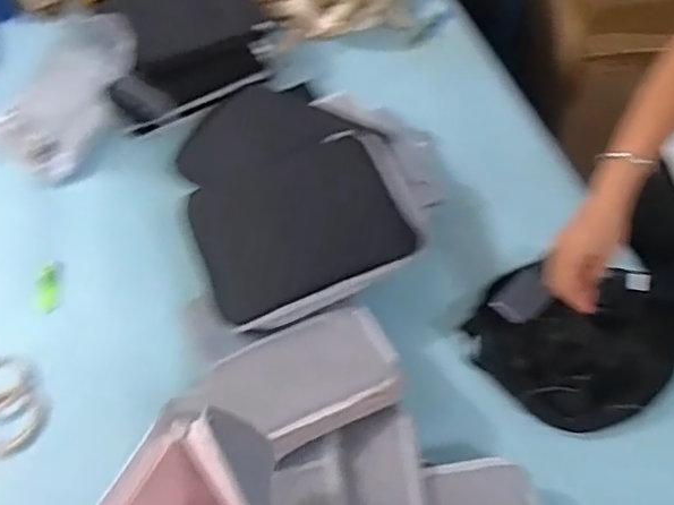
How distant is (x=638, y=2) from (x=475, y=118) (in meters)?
0.561

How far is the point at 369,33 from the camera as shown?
1.304m

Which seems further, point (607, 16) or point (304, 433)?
point (607, 16)

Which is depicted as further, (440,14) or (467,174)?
(440,14)

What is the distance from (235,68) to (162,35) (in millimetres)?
169

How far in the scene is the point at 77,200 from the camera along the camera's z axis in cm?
115.1

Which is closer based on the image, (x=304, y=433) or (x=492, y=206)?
(x=304, y=433)

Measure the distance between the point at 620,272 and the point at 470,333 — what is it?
22.9 centimetres

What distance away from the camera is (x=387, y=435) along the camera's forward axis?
779 millimetres

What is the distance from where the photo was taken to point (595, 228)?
0.752m

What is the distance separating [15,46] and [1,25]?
4.4cm

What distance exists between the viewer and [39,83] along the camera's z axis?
108.5cm

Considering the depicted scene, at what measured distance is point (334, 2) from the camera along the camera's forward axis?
1240mm

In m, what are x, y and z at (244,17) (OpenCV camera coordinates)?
(-0.175, -0.445, 1.278)

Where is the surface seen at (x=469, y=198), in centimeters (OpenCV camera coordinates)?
(20.7, -8.4, 103.7)

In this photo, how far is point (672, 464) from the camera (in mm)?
825

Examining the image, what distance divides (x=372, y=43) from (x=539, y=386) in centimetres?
74.6

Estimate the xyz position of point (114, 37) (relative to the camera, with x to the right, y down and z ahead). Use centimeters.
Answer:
(-34.3, -33.3, 105.4)

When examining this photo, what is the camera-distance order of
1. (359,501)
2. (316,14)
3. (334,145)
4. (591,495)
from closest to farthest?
1. (359,501)
2. (591,495)
3. (334,145)
4. (316,14)

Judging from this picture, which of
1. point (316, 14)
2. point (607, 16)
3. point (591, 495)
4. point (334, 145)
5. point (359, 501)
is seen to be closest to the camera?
point (359, 501)

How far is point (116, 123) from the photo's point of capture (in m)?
1.146

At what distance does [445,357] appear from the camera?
0.908 metres

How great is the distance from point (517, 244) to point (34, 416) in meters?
0.739
